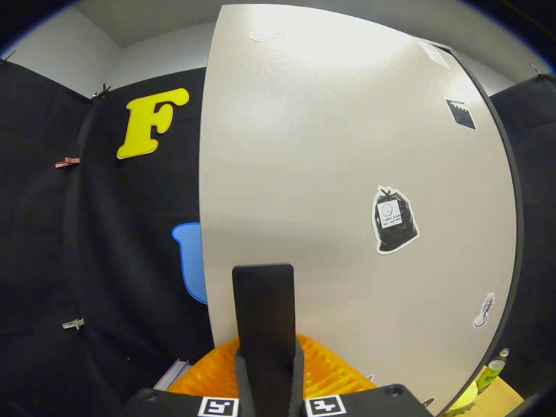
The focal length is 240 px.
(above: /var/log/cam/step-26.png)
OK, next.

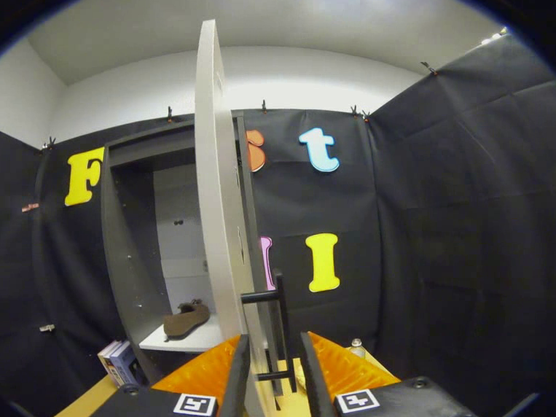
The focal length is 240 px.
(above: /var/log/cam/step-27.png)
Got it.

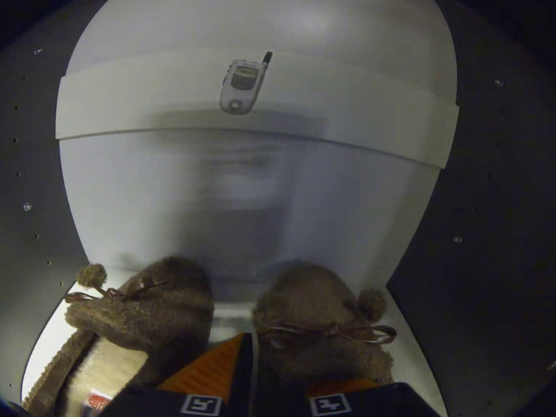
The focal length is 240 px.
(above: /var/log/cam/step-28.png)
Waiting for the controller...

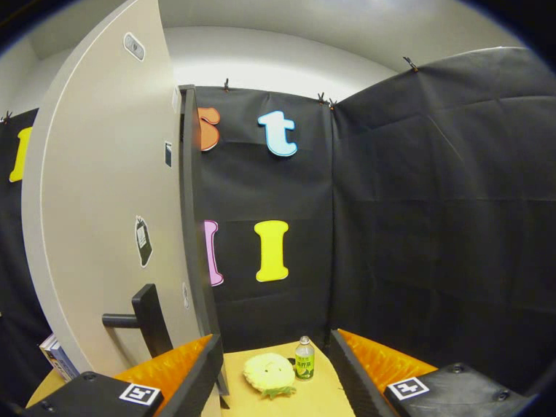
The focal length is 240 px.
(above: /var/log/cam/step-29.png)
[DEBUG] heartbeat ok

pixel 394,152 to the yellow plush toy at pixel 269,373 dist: 89.7 cm
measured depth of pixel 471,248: 48.2 cm
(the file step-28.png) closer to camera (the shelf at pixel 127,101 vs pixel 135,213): the shelf at pixel 127,101
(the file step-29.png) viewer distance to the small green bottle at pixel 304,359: 53.2 cm
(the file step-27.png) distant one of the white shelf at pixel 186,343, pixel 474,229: pixel 474,229
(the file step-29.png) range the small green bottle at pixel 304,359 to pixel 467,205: 66.9 cm
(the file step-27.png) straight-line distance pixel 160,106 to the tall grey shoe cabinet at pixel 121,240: 83.9 cm
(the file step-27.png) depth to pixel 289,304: 84.0 cm
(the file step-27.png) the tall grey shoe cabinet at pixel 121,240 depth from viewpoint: 51.5 cm
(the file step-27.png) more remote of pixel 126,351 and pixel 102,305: pixel 102,305
